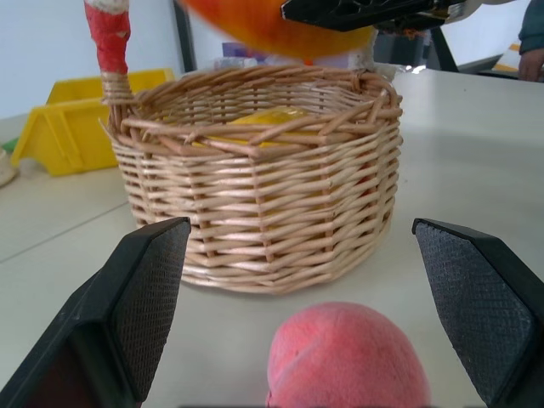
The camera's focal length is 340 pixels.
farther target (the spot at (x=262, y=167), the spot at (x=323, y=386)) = spot at (x=262, y=167)
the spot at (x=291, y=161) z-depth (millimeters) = 164
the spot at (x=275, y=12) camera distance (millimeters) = 169
